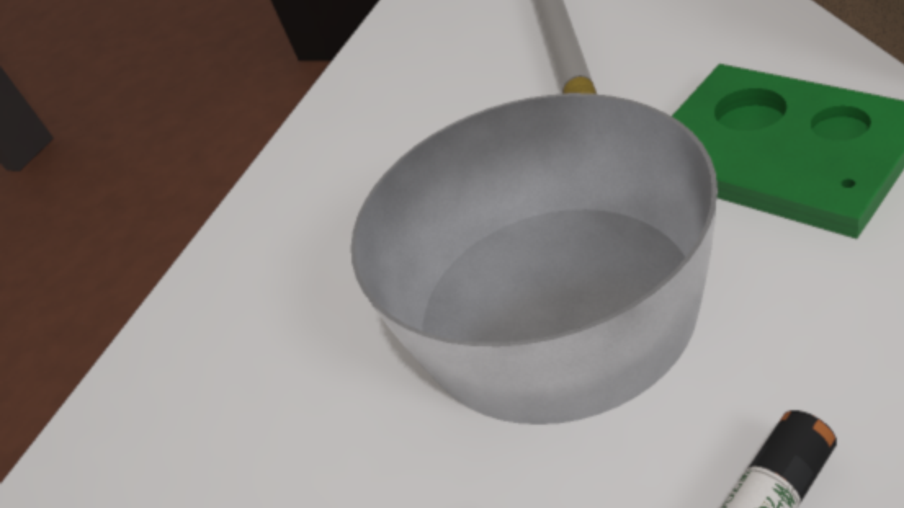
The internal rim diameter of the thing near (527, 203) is 9.9 cm.
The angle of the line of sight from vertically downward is 49 deg.
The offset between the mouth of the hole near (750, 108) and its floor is 0.7 cm.
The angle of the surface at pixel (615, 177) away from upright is 11 deg.
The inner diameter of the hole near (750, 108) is 2.4 cm.
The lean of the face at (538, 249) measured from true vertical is 90 deg.
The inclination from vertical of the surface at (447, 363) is 9 deg.
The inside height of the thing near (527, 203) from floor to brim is 4.0 cm.
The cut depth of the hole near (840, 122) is 0.5 cm.
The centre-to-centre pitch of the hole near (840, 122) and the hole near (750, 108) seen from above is 3.1 cm.
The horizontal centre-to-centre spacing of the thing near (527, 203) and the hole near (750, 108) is 10.1 cm.
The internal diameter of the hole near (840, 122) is 1.9 cm.
